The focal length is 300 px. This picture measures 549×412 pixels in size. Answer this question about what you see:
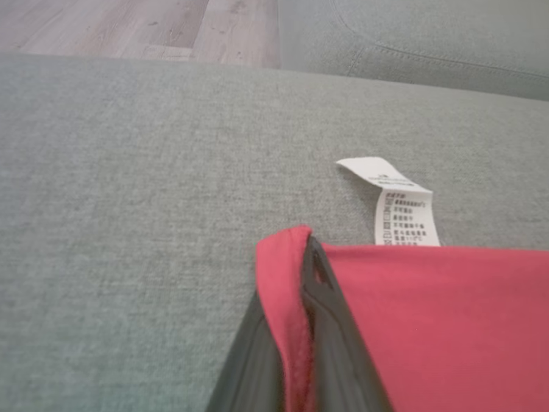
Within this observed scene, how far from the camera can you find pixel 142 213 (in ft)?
0.35

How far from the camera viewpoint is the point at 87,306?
8.5cm

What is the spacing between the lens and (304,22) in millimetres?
474

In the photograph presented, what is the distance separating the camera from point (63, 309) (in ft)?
0.28

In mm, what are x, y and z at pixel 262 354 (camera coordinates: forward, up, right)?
(62, -32, -3)

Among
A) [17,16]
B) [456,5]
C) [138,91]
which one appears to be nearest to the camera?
[138,91]

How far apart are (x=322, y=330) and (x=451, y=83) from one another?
385mm

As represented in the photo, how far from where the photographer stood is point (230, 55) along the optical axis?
0.95 meters

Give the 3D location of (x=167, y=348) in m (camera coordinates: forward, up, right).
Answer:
(0.079, -0.038, -0.028)

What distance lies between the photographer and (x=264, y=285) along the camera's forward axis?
80 mm

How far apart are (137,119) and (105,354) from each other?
4.13 inches

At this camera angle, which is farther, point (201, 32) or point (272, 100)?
point (201, 32)

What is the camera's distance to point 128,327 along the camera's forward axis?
0.08 meters

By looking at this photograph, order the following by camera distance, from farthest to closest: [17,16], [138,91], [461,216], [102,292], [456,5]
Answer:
[17,16] → [456,5] → [138,91] → [461,216] → [102,292]

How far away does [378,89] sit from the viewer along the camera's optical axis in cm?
19.4

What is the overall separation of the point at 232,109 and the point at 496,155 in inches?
5.54

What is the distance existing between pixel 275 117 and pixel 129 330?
0.11 metres

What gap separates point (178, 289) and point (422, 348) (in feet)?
0.24

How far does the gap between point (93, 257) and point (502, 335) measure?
0.424 ft

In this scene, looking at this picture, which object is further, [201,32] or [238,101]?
[201,32]

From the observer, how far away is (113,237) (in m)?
0.10

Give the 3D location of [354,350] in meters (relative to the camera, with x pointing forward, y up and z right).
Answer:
(0.061, -0.031, 0.017)

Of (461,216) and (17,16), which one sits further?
(17,16)
